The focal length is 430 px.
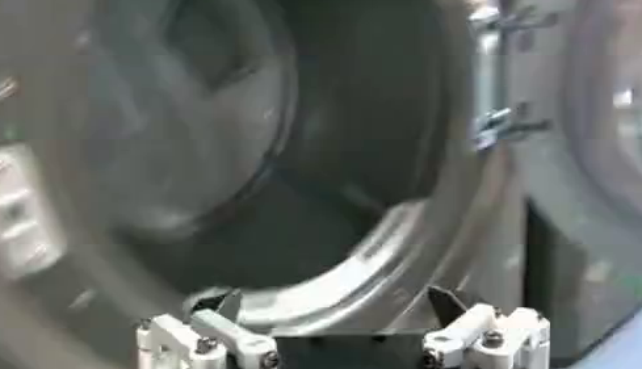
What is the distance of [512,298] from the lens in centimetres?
64.8

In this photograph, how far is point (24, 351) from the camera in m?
0.294

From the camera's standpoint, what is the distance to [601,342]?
0.829 metres

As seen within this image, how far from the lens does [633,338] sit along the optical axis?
2.712 ft
